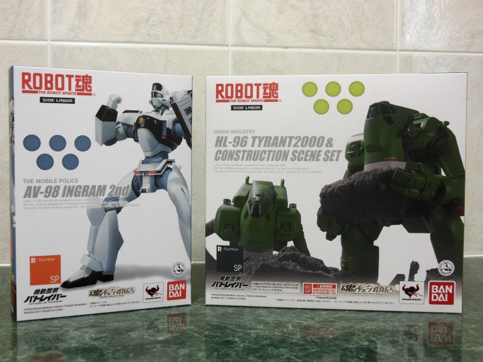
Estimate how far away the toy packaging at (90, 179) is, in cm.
49.9
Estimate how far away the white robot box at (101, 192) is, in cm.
49.9
